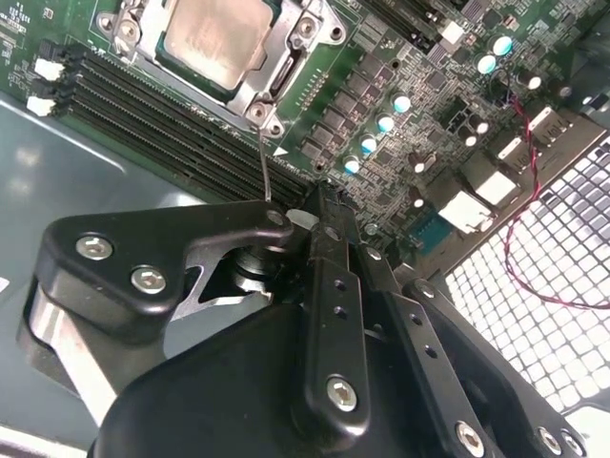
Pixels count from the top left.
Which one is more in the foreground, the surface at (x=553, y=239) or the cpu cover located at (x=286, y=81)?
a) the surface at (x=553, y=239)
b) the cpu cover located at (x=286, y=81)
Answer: a
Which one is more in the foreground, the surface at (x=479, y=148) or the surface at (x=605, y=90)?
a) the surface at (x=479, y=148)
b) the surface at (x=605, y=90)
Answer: b
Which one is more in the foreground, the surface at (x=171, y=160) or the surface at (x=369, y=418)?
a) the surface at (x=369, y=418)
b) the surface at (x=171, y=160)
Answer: a
